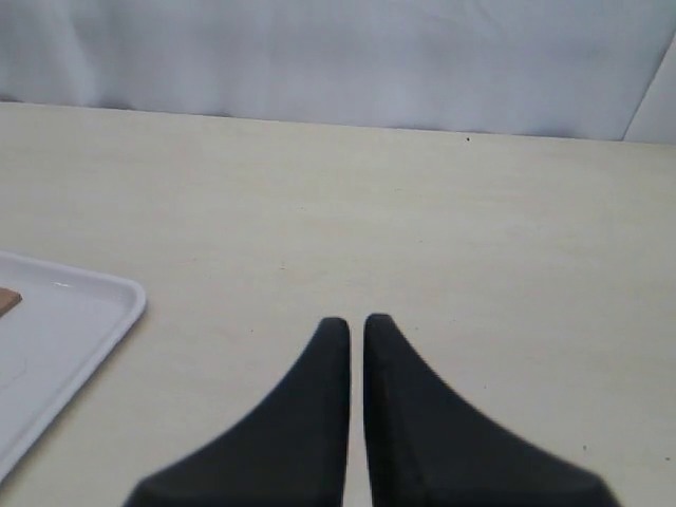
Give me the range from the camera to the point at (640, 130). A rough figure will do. 68 cm
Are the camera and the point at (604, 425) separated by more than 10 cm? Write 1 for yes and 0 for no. 1
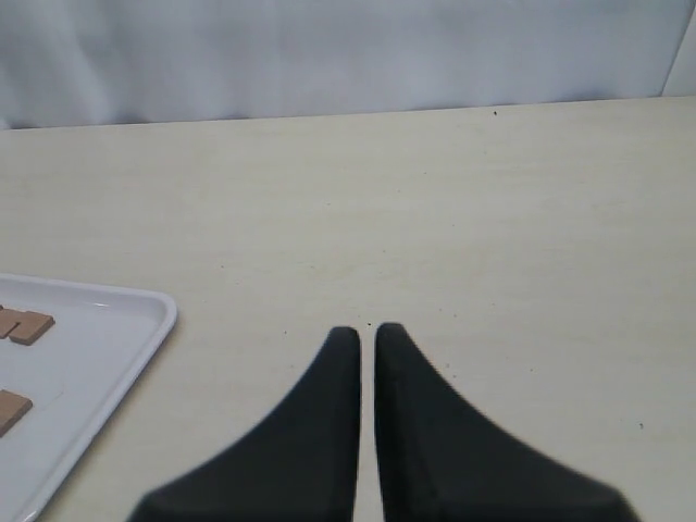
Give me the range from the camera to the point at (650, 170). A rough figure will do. 53 cm
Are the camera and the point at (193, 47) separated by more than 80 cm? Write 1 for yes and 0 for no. 0
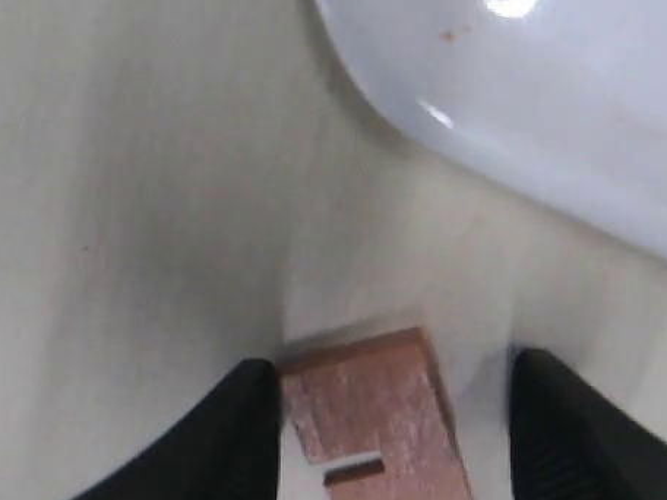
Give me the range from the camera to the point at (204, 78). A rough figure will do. 11 cm
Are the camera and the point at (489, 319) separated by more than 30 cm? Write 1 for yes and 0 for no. 0
